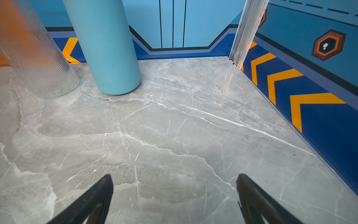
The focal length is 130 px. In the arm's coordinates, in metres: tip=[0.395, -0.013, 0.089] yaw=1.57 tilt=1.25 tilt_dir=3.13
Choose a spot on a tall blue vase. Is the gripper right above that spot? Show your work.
Tall blue vase: at (108, 48)
Where the gripper would land: (172, 203)
Offset right in the picture ≈ -0.108 m
Offset up in the picture ≈ 0.186 m
Picture right, in the arm's axes = (cos(yaw), sin(yaw)) = (cos(1.57), sin(1.57)) = (0.001, 1.000)
Picture up, in the arm's axes = (-sin(yaw), cos(yaw)) = (-1.000, 0.001)
Move = offset right × picture right + offset up × picture up = -0.108 × (0.001, 1.000) + 0.186 × (-1.000, 0.001) = (-0.186, -0.108) m
New position = tip + move = (0.395, -0.013) + (-0.186, -0.108) = (0.209, -0.121) m
Length of the move = √((-0.186)² + (-0.108)²) = 0.215 m
Lined up (within 0.02 m)? 0.215 ≥ 0.02, so no
